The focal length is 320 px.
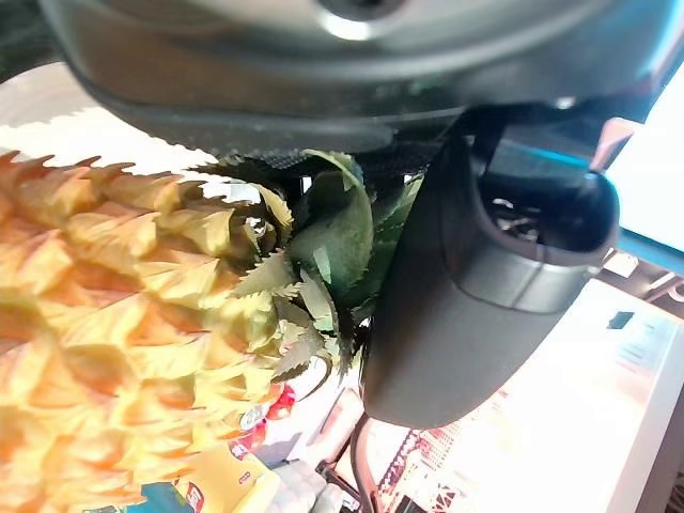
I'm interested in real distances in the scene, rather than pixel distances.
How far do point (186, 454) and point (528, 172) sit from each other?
0.106 meters

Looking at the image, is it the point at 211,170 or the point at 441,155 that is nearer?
the point at 441,155

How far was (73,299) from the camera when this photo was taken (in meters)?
0.074

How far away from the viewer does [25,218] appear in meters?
0.075

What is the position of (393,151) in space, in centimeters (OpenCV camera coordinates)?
(0.8, -2.6, 7.0)

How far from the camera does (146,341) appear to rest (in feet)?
0.255

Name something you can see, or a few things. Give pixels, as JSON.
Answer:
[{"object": "leaves", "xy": [331, 242]}]

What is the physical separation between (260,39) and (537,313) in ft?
0.197

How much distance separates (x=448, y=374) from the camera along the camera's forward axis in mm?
70

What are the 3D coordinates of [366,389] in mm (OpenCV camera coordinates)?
(2, 32, 88)

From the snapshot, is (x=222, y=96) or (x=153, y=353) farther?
(x=153, y=353)

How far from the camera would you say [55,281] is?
0.239 feet

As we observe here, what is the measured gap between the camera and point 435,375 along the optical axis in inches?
2.79

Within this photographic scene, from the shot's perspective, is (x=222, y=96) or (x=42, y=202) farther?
(x=42, y=202)

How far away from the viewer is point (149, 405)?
0.079 meters

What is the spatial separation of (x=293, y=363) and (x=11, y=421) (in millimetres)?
61

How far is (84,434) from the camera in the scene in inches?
3.02
